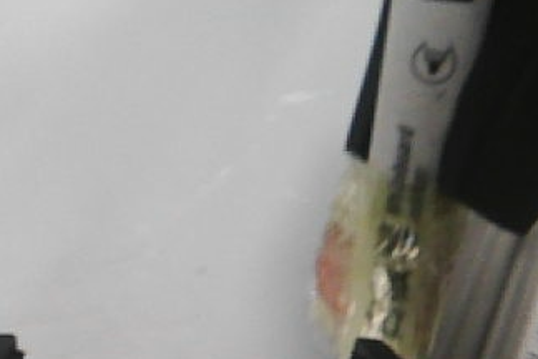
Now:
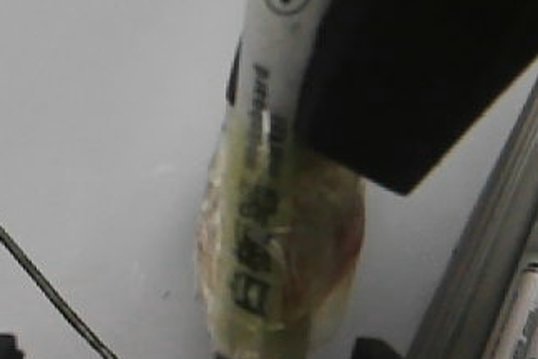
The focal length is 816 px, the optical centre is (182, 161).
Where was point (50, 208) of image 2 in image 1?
[93, 195]
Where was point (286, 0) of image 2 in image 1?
moved
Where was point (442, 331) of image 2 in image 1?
[463, 296]
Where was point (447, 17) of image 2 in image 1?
moved
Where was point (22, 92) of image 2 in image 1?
[61, 93]
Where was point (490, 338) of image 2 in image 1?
[509, 300]
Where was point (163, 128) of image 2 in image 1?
[191, 120]
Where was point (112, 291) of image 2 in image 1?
[153, 267]
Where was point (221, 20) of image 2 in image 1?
[238, 20]
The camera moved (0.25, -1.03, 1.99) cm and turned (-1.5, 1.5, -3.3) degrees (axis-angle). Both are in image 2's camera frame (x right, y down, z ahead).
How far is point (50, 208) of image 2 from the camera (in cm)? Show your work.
Same point in image 1: (93, 195)
Lens distortion: small
Without the rotation = (93, 195) rotated by (1.5, -1.5, 3.3) degrees = (70, 168)
Disparity in y = 168 − 208 = -40 px
Pixels from centre = 168 − 161 = 7 px
Depth = (focal length × move down − pixels from centre × move ahead) ÷ disparity = (816 × (-1.03) − 7 × 1.99) ÷ (-40) = (-840.48 − 13.93) ÷ (-40) = -854.41 ÷ (-40) = 21.4 cm
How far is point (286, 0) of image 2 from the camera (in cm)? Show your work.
Same point in image 1: it moved, so can't triangulate
Depth ≈ 11.8 cm
